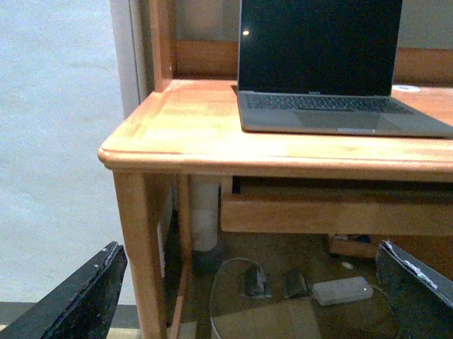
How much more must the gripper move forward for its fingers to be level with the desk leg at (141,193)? 263 millimeters.
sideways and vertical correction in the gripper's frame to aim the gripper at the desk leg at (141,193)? 114 millimeters left, 132 millimeters down.
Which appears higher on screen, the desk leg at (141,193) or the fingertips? The desk leg at (141,193).
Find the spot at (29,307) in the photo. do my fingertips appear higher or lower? Higher.
